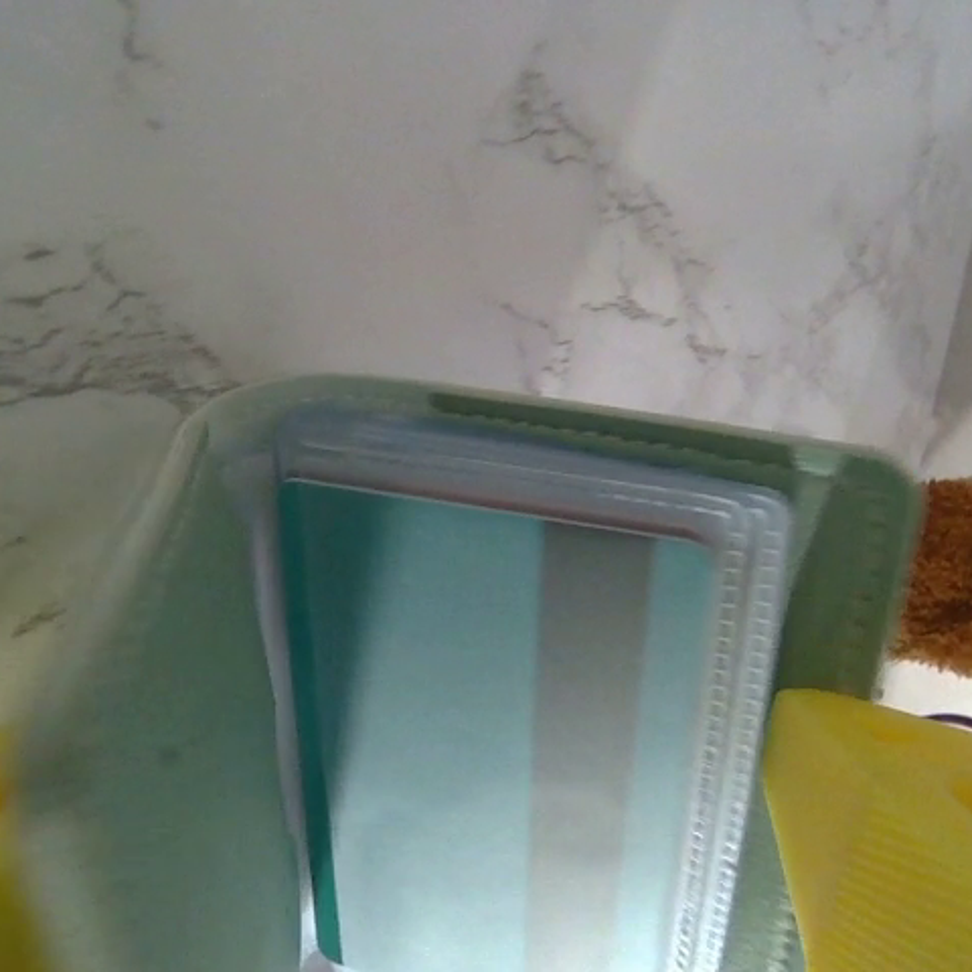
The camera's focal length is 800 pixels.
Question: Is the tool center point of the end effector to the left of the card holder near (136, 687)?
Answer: nope

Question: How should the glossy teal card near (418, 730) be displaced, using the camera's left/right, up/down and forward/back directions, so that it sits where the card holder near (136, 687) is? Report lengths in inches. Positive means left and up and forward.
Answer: [1.0, 0.5, -0.9]

